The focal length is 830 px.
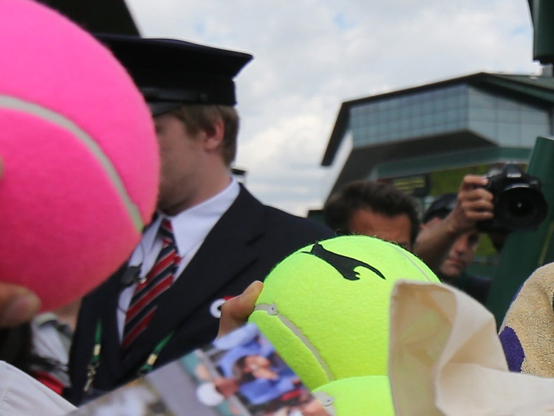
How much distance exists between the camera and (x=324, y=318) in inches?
48.3

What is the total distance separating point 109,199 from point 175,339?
6.70ft

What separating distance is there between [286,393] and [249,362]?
0.16ft

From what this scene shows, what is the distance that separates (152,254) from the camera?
9.99 ft

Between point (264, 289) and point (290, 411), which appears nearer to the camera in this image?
point (290, 411)

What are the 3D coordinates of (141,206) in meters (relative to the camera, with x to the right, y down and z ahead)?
(-0.14, 0.00, 0.85)

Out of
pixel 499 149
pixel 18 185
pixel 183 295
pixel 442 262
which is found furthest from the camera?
pixel 499 149

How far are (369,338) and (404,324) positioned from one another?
1.23 ft

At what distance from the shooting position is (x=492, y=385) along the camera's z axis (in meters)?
0.84

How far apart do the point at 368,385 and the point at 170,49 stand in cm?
173

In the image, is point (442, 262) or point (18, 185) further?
point (442, 262)

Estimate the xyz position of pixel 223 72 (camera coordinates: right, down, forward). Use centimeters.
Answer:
(-17, -44, 273)

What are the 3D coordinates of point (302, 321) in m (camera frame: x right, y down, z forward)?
(0.04, 0.17, 1.24)

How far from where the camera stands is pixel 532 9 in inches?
164

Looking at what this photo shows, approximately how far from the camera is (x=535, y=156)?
13.1 ft

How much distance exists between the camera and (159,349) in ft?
9.19

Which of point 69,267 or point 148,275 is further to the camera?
point 148,275

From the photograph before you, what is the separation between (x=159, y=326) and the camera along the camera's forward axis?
281cm

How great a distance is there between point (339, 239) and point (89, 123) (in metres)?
0.67

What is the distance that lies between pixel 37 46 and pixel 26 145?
10 centimetres

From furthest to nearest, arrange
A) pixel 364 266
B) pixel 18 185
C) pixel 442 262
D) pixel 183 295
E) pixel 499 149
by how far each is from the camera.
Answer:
pixel 499 149 > pixel 442 262 > pixel 183 295 > pixel 364 266 > pixel 18 185

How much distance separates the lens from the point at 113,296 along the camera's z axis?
10.3ft

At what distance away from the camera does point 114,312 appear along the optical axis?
3.10m
